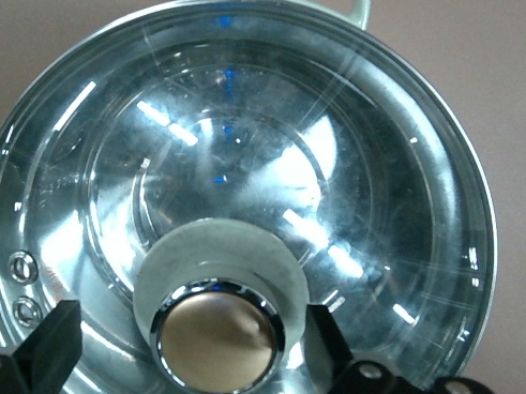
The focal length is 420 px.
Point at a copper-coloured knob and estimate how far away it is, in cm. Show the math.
Pixel: (219, 336)
Edge pixels: (176, 304), (255, 383)
Apparent size = √((255 - 176)² + (383 - 304)²) = 112 px
Physical size ≈ 4.0 cm
Distance from the camera = focal length × physical size / apparent size = 420 × 4.0 / 112 = 15.0 cm
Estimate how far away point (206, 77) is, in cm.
22.2
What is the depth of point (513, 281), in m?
0.33
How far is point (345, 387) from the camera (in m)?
0.10
